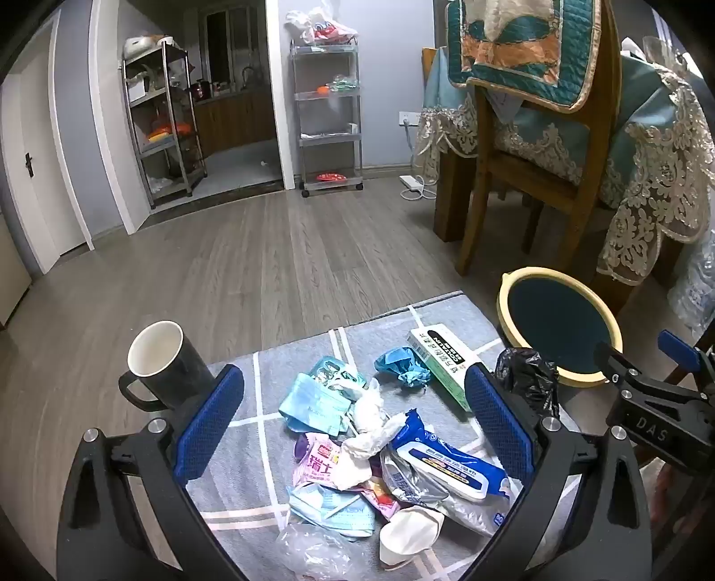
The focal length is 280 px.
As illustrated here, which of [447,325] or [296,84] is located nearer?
[447,325]

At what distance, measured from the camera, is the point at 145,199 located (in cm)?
151.3

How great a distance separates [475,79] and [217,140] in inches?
126.06

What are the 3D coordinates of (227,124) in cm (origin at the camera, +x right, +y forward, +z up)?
(-147.9, 252.2, 196.7)

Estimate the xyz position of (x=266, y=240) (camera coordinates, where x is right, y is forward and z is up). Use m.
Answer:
(-0.362, 1.083, 0.216)

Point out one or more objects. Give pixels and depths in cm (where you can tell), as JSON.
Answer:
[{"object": "black mug", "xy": [166, 362]}, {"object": "wipes pack", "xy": [452, 465], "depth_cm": 20.3}, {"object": "white cup mask", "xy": [411, 534]}, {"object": "crumpled blue glove", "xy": [402, 364], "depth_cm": 31.2}, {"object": "wooden floor", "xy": [268, 250], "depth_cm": 102.3}, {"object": "grey mat", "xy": [250, 389], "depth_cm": 32.9}]

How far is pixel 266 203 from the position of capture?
139.5 centimetres

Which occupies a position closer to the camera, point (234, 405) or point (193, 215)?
point (234, 405)

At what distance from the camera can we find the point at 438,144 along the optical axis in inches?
30.52

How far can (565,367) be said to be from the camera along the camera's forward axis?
0.451m

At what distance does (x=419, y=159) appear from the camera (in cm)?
90.8

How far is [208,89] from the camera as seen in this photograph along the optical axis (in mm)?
2276

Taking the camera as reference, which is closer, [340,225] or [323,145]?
[340,225]

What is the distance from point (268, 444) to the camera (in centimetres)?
27.5

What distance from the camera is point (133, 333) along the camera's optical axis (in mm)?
706

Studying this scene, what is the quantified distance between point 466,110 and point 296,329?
2.683 feet

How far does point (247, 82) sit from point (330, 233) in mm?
3191

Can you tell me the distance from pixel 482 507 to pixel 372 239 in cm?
97.0
